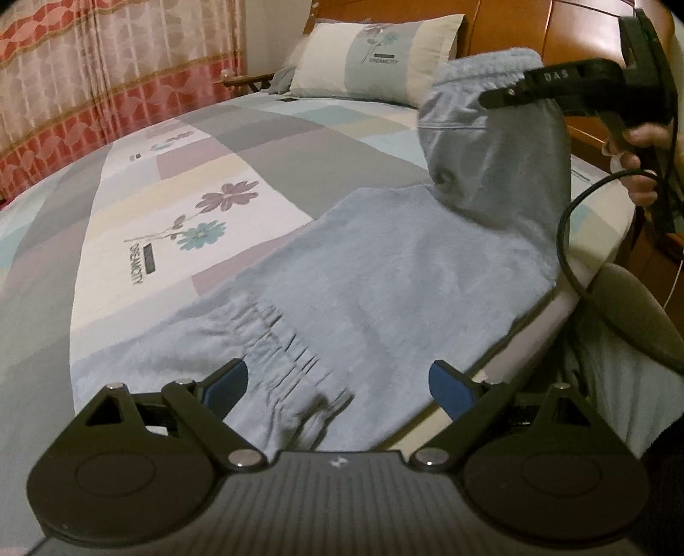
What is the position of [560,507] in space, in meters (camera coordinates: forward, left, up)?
(0.037, -0.040, -0.040)

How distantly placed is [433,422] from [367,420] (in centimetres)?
4.8

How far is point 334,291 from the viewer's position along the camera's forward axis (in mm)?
300

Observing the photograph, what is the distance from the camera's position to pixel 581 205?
1.399ft

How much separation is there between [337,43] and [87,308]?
1.102m

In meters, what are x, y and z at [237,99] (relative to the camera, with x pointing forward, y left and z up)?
(1.311, 0.496, 0.928)

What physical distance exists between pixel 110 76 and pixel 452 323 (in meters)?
2.475

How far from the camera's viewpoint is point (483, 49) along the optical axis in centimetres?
69.1

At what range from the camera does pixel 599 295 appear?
1.005 ft

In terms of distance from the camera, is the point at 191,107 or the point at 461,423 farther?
the point at 191,107

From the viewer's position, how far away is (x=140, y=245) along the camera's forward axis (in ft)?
1.297

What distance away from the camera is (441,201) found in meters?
0.408

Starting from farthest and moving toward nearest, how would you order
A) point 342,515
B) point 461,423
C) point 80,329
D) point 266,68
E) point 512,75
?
point 266,68 > point 80,329 > point 512,75 > point 461,423 > point 342,515

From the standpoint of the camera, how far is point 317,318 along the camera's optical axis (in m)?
0.277

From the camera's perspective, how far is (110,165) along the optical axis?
73.7 centimetres

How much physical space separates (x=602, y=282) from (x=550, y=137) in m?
0.209

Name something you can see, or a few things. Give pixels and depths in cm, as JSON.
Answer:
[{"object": "bed", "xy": [179, 141], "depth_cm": 77.6}, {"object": "elastic waistband", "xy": [281, 337], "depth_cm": 24.2}, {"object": "garment", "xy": [372, 273], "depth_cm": 31.6}]

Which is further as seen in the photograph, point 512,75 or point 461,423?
point 512,75
